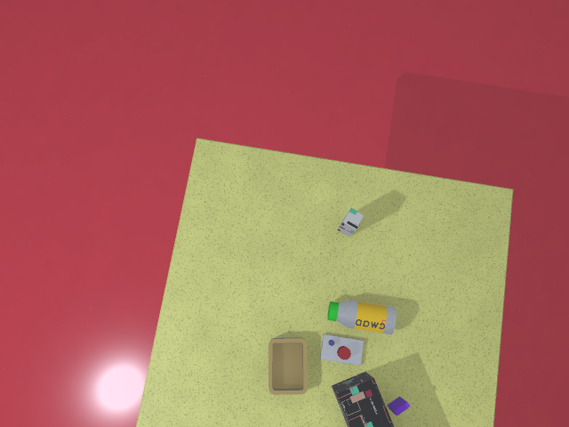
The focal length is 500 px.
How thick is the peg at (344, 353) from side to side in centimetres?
about 2.0 cm
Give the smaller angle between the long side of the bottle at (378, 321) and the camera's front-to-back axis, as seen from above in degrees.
about 82 degrees
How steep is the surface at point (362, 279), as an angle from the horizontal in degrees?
about 0 degrees
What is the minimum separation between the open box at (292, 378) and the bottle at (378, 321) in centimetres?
about 4.9 cm
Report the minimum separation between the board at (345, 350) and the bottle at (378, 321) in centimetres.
about 1.9 cm
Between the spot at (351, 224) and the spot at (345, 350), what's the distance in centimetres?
about 20.1 cm
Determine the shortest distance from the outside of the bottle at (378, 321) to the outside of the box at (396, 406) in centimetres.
about 9.8 cm
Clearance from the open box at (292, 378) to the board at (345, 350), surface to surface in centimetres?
about 2.2 cm
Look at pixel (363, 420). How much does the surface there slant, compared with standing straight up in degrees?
about 90 degrees
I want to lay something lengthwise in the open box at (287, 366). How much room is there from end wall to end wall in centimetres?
about 7.2 cm
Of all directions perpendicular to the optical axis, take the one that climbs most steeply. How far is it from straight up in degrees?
about 79 degrees
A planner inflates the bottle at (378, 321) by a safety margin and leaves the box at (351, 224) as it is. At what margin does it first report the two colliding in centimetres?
about 10.6 cm
